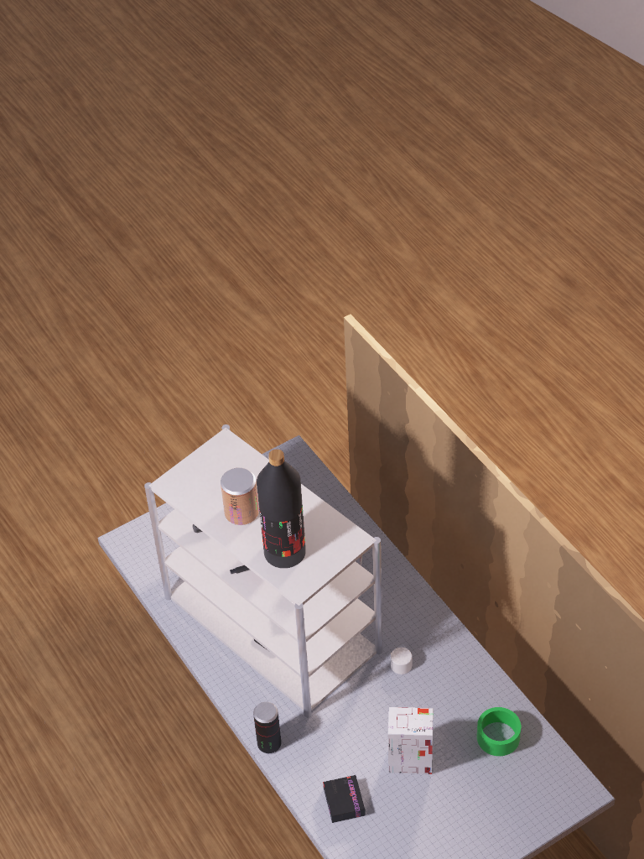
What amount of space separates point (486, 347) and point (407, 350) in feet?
0.832

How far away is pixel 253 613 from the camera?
3.743 metres

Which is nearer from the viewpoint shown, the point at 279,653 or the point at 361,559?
the point at 279,653

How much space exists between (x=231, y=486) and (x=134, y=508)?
1.522m

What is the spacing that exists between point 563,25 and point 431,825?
3849mm

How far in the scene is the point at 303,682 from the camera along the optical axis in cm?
362.2

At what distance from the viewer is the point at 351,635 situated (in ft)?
12.120

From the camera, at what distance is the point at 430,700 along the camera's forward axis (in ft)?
12.289

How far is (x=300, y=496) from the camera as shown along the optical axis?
3361mm

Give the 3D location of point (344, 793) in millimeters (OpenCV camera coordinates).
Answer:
(47, 773, 3566)

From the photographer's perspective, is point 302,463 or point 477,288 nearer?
point 302,463

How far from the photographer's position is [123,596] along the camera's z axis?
4.761 m

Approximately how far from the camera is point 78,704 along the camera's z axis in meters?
4.529

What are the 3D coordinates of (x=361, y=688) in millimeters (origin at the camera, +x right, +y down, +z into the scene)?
(89, 581, 3773)

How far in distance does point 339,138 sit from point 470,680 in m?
2.821

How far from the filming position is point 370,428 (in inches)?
168.04
